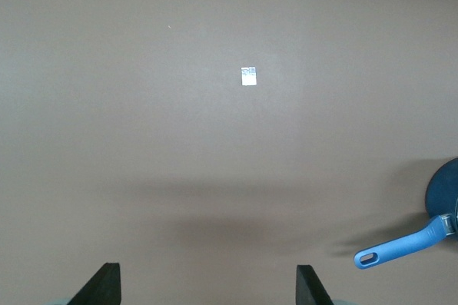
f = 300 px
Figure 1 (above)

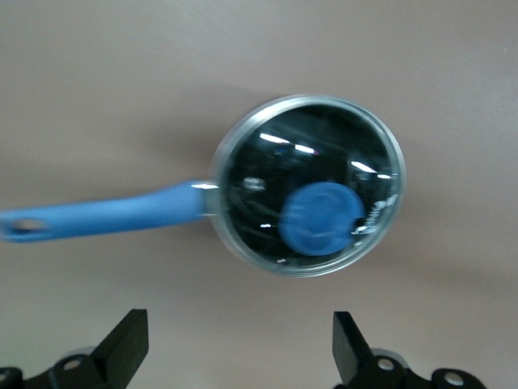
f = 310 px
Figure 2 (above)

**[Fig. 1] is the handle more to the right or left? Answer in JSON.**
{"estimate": "right"}

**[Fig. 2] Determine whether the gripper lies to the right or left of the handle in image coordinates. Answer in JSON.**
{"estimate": "right"}

